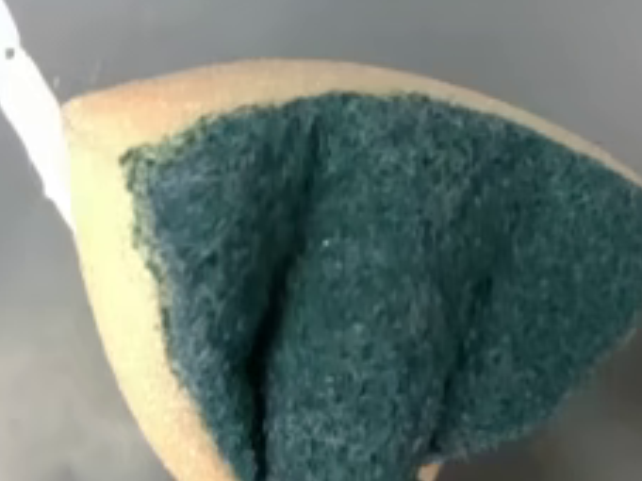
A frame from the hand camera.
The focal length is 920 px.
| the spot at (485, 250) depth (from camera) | 8.5 cm. |
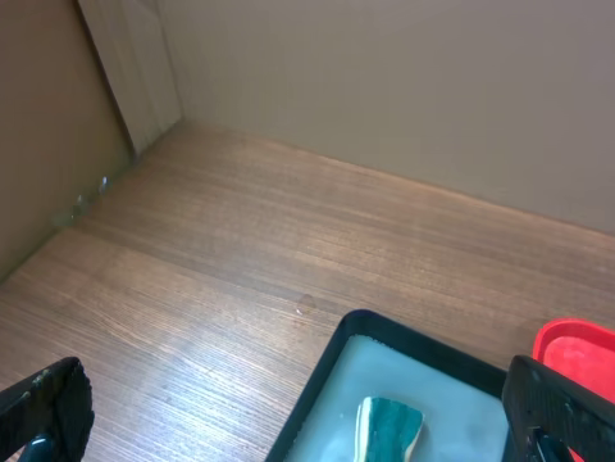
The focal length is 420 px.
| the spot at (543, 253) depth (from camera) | 52.8 cm. |
